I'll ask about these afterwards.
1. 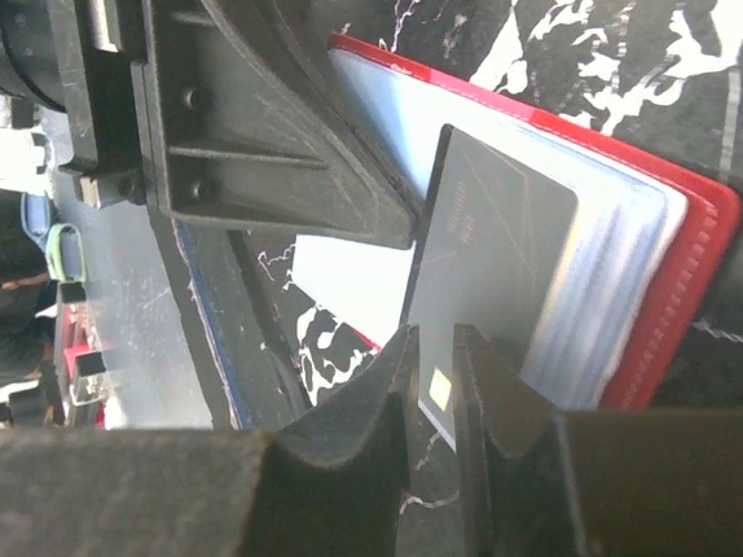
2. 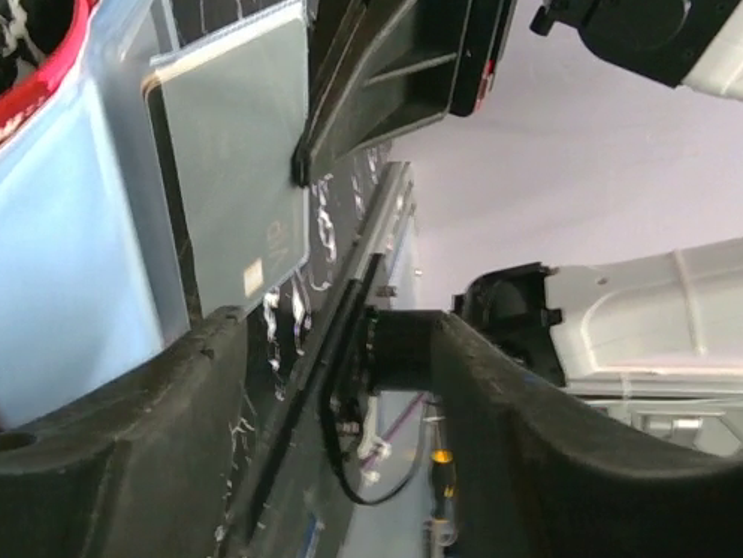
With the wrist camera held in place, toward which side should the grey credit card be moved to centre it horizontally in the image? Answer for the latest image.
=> Right.
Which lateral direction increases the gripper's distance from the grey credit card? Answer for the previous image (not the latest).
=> Left.
